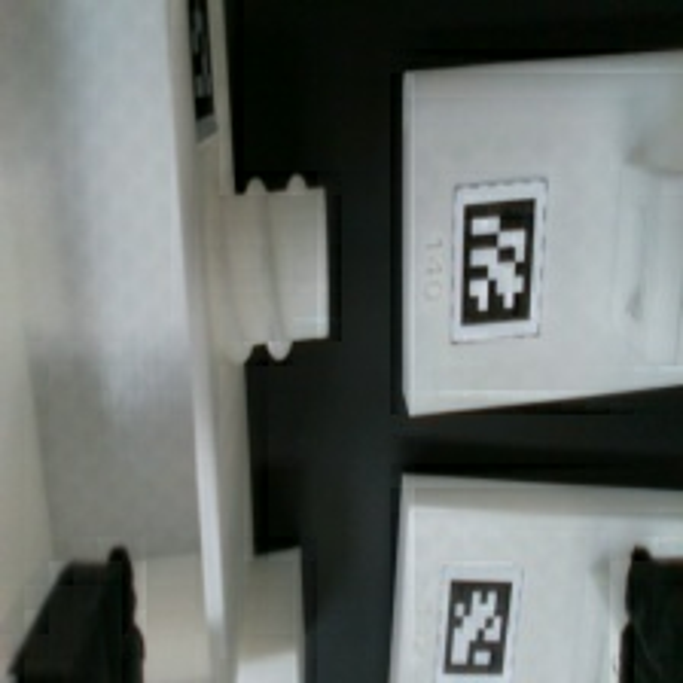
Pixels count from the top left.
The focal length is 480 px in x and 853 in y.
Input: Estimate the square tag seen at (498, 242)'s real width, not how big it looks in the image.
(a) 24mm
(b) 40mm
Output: (a) 24mm
